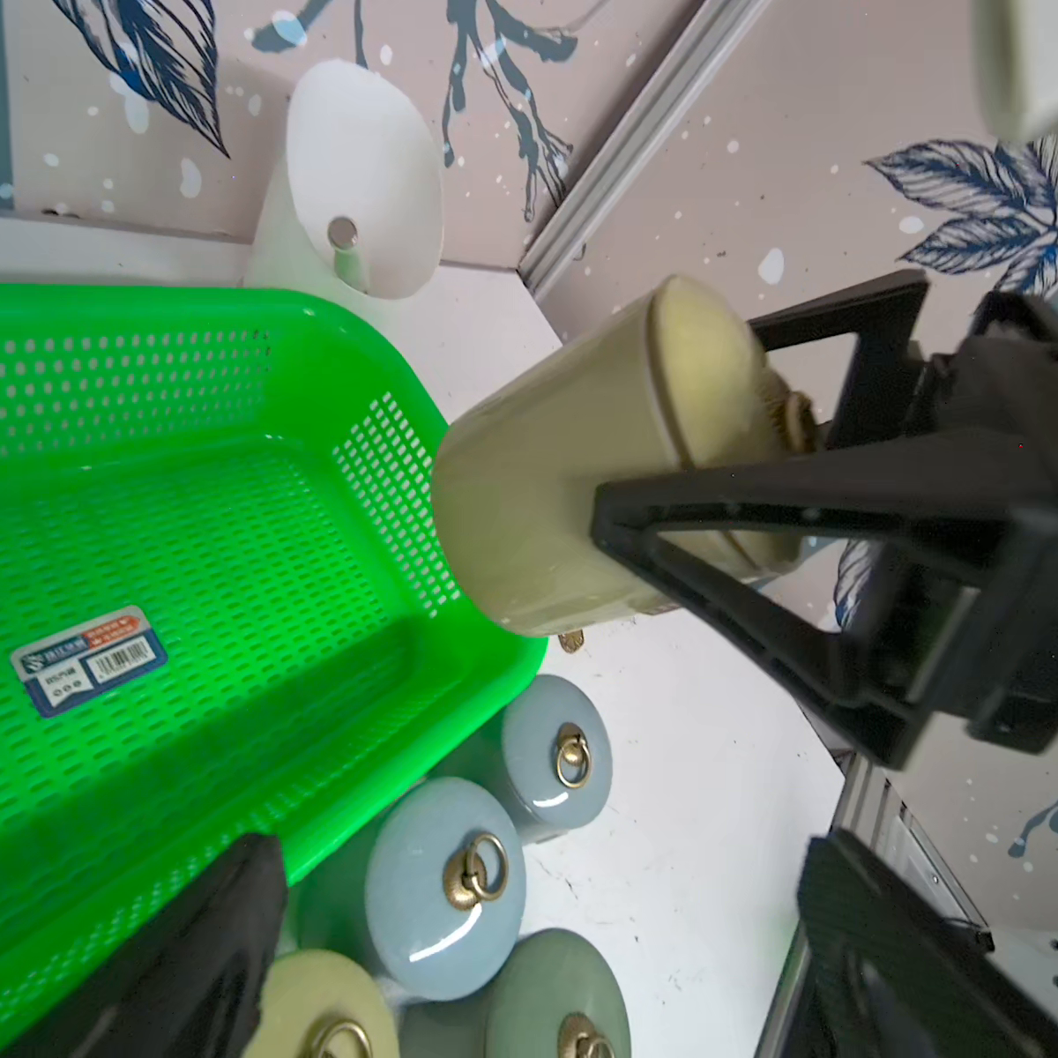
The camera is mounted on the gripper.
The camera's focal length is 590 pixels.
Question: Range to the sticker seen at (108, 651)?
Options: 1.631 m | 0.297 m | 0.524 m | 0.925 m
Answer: 0.297 m

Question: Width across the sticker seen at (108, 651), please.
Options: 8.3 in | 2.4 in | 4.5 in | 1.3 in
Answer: 1.3 in

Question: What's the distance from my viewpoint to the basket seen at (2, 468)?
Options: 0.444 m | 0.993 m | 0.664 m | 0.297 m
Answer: 0.297 m

